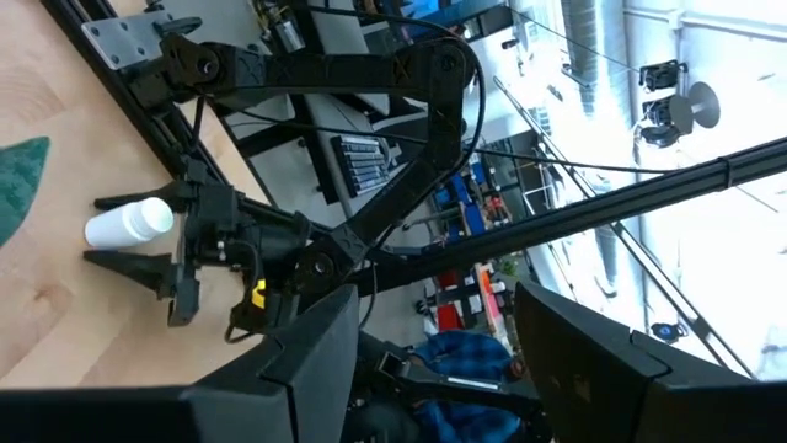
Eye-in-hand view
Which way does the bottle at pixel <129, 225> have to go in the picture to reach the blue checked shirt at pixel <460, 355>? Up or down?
down

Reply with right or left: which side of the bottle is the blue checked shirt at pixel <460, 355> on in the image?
right

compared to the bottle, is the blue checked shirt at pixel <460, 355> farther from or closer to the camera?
farther

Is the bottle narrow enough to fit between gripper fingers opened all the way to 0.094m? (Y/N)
Y

